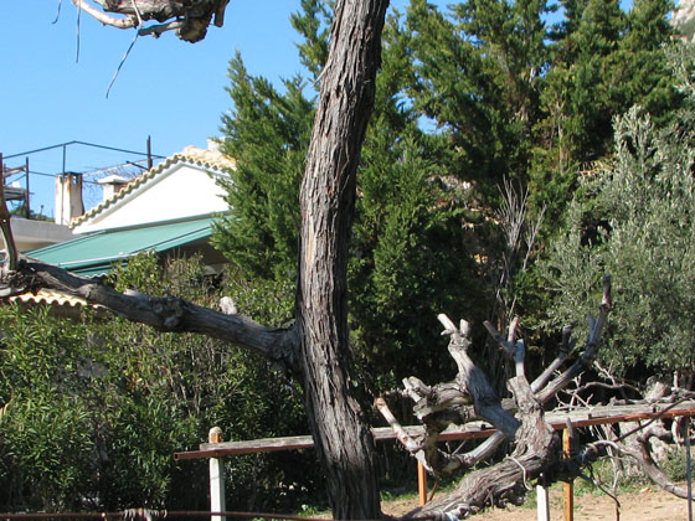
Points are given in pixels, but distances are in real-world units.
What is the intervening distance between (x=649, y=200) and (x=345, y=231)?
51.3ft

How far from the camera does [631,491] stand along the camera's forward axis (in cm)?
1724

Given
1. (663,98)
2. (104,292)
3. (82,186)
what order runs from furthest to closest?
1. (82,186)
2. (663,98)
3. (104,292)

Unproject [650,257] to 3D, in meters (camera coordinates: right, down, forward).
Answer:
(4.68, -0.04, 16.96)

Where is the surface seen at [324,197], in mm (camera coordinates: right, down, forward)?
(-58, -157, 2765)

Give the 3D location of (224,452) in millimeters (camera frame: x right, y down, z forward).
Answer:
(-887, 1378, 7803)

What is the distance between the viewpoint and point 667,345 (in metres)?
17.1

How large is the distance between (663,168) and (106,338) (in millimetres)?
9493

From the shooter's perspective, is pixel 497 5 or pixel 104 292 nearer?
pixel 104 292

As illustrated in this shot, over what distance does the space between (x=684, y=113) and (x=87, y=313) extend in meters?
11.2

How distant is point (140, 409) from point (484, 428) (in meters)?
11.7

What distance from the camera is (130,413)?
14.8 metres

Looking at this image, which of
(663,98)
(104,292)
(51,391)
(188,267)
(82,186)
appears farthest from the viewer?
(82,186)

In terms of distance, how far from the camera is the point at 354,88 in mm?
2769

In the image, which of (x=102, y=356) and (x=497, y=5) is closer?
(x=102, y=356)

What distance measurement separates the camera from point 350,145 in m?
2.77

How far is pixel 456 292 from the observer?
18155 millimetres

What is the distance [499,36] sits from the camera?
21.2 metres

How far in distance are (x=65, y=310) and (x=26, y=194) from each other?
11.6 m

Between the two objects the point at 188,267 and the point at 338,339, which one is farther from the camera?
the point at 188,267

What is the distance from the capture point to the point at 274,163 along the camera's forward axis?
18280 millimetres

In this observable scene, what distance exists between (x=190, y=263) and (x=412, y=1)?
7170 mm

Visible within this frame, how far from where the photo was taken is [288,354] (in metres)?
2.77
